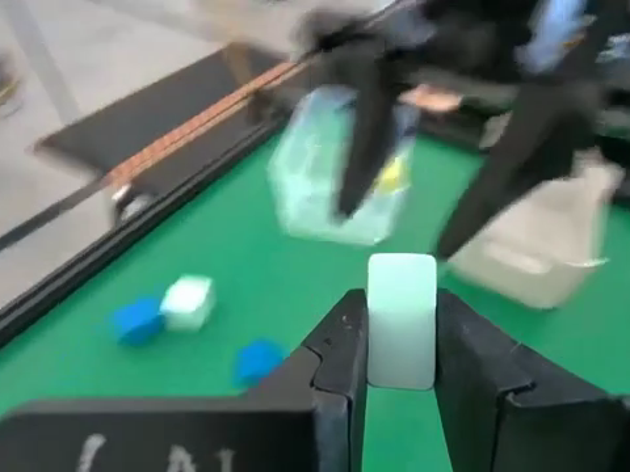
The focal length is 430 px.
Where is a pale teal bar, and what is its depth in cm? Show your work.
Location: (402, 321)
Edge pixels: (398, 388), (402, 253)
Size in pixels = sqrt((402 - 398)^2 + (388 - 253)^2) = 135 px
Real size: about 3.0 cm
Distance from the camera = focal length * real size / size in pixels = 430 * 3.0 / 135 = 9.6 cm
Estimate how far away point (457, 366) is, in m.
0.077
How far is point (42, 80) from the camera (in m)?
2.324
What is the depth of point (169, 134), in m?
2.062
